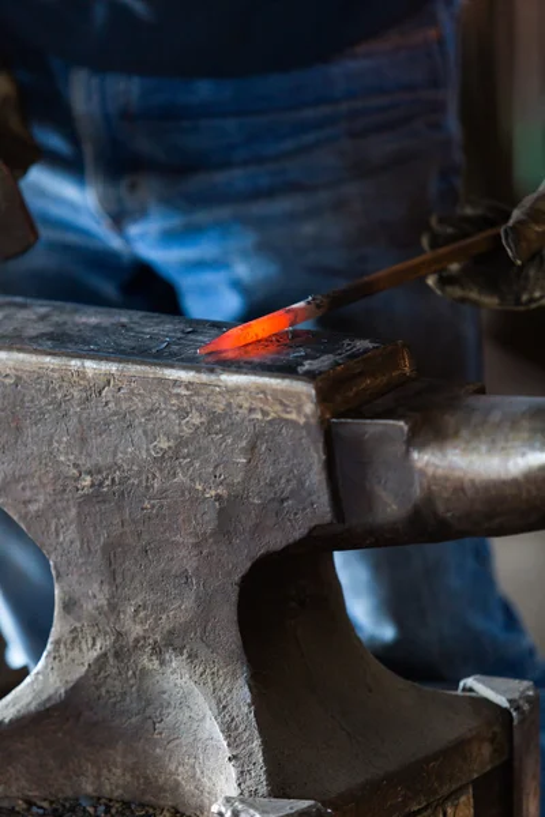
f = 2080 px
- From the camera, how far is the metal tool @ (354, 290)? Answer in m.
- approx. 1.750 metres
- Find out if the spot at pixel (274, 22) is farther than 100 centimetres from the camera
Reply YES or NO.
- YES
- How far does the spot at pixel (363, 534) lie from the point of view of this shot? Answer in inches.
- approx. 63.6 inches
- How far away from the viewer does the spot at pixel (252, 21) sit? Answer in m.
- approx. 2.123 metres
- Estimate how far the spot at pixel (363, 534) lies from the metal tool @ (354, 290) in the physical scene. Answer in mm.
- approx. 239 millimetres
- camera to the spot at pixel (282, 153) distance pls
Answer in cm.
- approx. 225.2 centimetres
